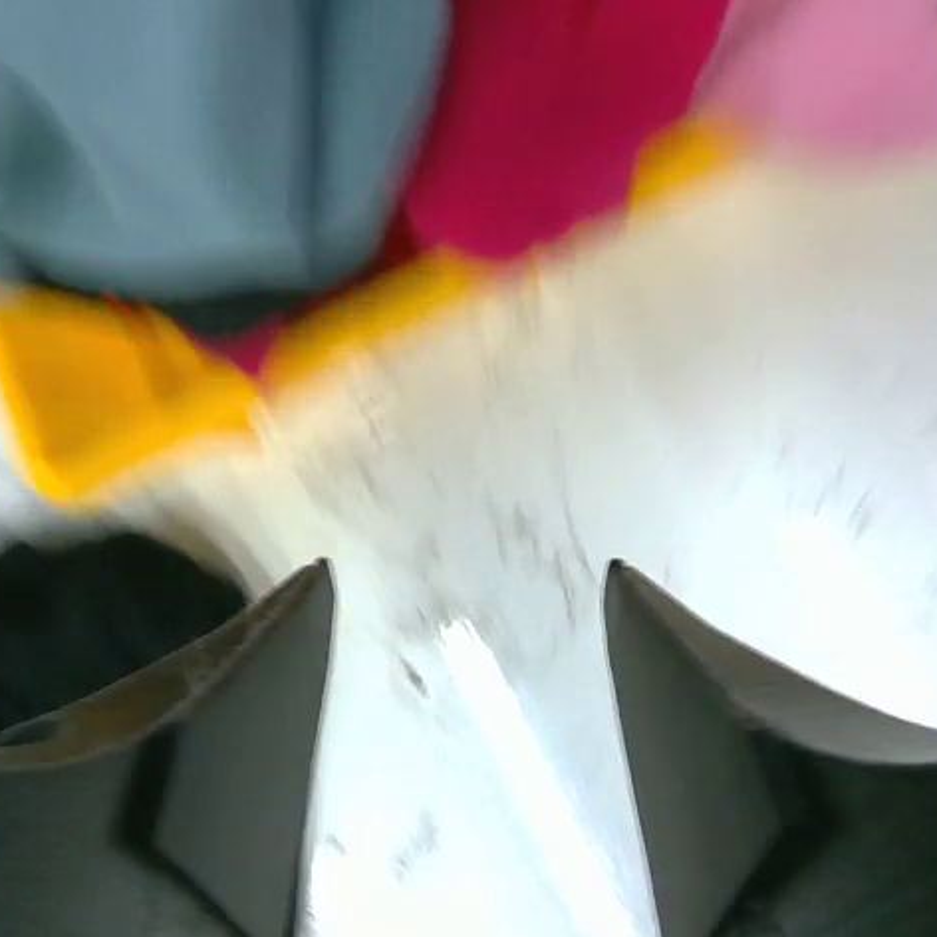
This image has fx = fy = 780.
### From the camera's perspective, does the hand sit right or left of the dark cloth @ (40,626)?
right

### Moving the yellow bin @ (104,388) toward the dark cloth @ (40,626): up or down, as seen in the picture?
down

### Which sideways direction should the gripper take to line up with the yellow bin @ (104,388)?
left

